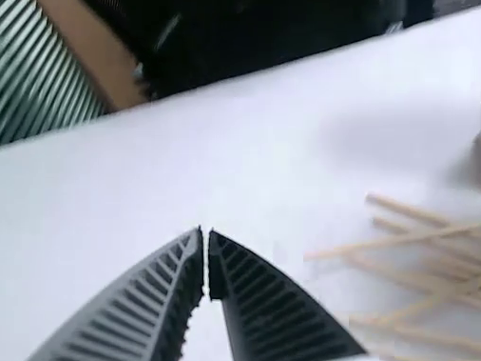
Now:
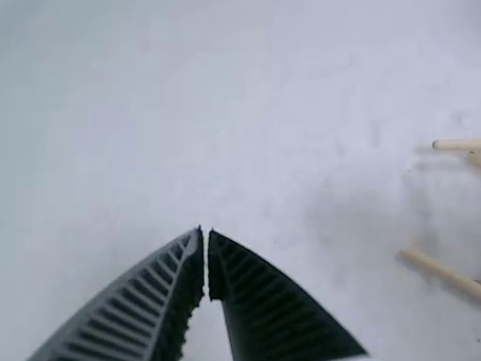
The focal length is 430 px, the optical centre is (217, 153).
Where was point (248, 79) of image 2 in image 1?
[177, 228]
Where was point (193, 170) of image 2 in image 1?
hidden
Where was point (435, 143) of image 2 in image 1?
[317, 254]
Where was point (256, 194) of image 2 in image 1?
[198, 325]
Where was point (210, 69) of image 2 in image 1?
[146, 225]
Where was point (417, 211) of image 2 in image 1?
hidden
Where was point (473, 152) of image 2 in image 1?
[342, 256]
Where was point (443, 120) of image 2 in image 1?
[319, 235]
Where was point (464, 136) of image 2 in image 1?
[334, 245]
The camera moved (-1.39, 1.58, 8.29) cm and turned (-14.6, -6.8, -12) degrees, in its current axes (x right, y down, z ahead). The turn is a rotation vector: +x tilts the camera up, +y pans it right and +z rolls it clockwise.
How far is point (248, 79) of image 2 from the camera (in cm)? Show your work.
In image 1: (177, 228)
Lens distortion: small
With the camera's turn undone = (177, 228) rotated by (14.6, 6.8, 12) degrees = (225, 114)
Parallax in y = 114 - 79 = 35 px
Pixels from centre = 114 - 153 = -39 px
Depth = (focal length · move down - pixels from centre · move ahead) / parallax = (430 · 1.58 - (-39) · 8.29) / 35 = (679.4 - (-323.31)) / 35 = 1002.71 / 35 = 28.6 cm
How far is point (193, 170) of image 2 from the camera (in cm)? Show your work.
In image 1: hidden, so can't triangulate
Depth ≈ 26.0 cm
